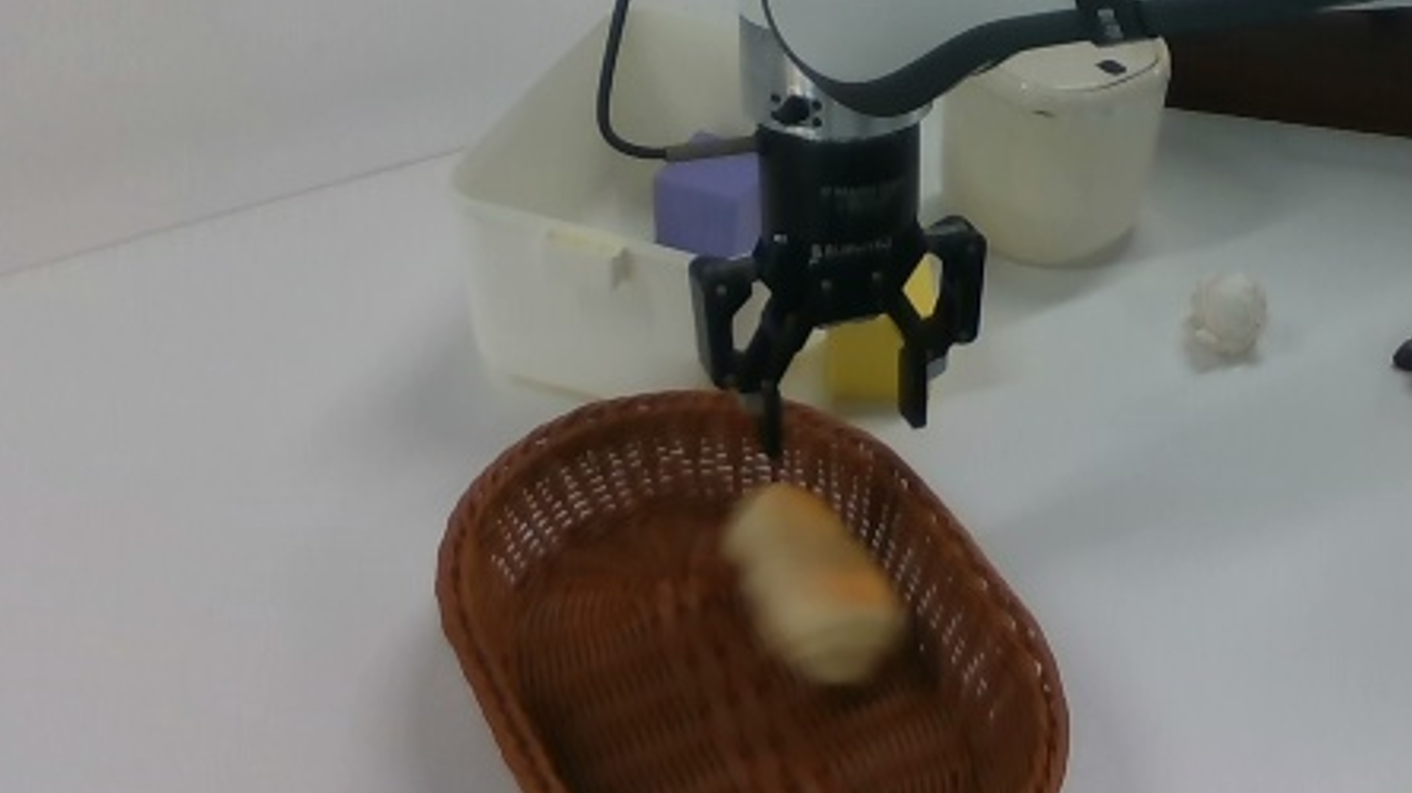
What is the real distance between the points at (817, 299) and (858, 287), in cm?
2.4
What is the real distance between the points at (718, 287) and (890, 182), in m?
0.092
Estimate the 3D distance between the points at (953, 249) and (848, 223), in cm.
8.1
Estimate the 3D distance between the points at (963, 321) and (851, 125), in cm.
14.5
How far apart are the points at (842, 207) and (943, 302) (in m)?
0.115
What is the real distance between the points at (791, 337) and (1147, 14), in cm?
31.1
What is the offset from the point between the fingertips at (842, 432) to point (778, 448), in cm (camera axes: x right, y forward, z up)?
-2.8, -2.5, -0.4
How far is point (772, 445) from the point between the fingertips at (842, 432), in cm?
4.1
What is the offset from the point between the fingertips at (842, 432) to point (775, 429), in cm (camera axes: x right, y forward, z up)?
-2.9, -3.0, 0.6
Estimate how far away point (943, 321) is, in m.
0.947
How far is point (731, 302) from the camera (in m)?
0.884
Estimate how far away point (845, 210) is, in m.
0.862
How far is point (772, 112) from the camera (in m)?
0.844
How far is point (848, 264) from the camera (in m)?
0.902
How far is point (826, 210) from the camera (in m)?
0.861
